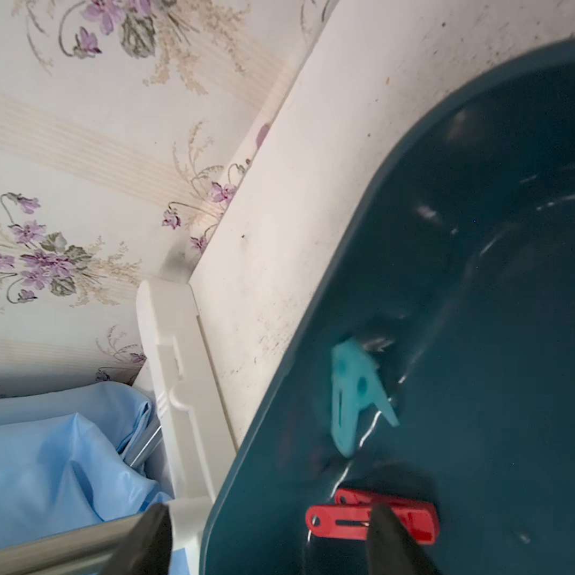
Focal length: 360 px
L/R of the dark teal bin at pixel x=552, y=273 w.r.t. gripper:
right
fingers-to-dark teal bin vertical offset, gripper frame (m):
0.046 up
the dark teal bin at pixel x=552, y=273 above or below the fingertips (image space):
above
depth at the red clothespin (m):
0.165
